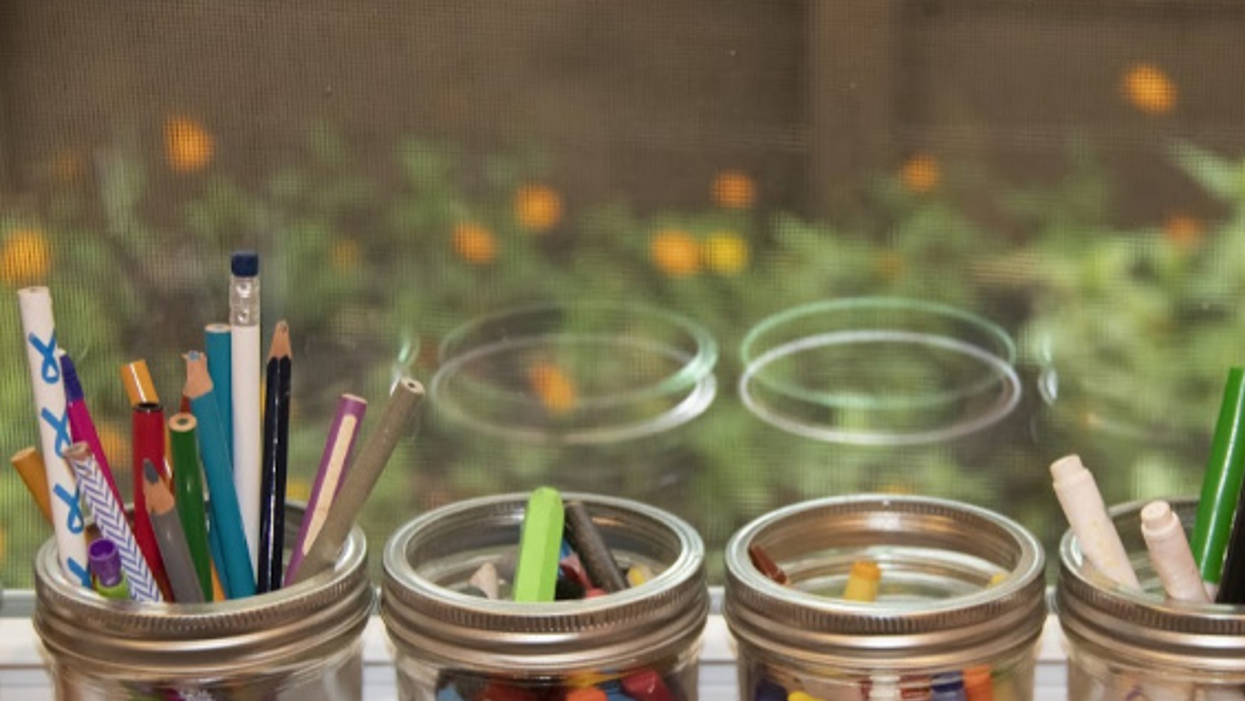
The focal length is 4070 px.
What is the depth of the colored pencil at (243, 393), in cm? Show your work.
Edges: (247, 250), (255, 574)
Real size parallel to the image plane ≈ 8.6 cm
Size in the image = √((255 - 247)² + (574 - 250)²) = 324 px
Distance from the camera = focal length · real size / size in the image = 4070 · 8.6 / 324 = 108.0 cm
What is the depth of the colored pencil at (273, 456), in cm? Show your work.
Edges: (282, 321), (270, 591)
Real size parallel to the image plane ≈ 7.2 cm
Size in the image = √((282 - 270)² + (591 - 321)²) = 270 px
Distance from the camera = focal length · real size / size in the image = 4070 · 7.2 / 270 = 108.5 cm
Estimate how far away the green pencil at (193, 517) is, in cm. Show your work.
Edges: (186, 411), (207, 600)
Real size parallel to the image plane ≈ 5.0 cm
Size in the image = √((207 - 186)² + (600 - 411)²) = 190 px
Distance from the camera = focal length · real size / size in the image = 4070 · 5.0 / 190 = 107.1 cm
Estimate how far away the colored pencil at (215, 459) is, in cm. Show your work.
Edges: (195, 351), (241, 597)
Real size parallel to the image plane ≈ 6.6 cm
Size in the image = √((241 - 195)² + (597 - 351)²) = 250 px
Distance from the camera = focal length · real size / size in the image = 4070 · 6.6 / 250 = 107.4 cm
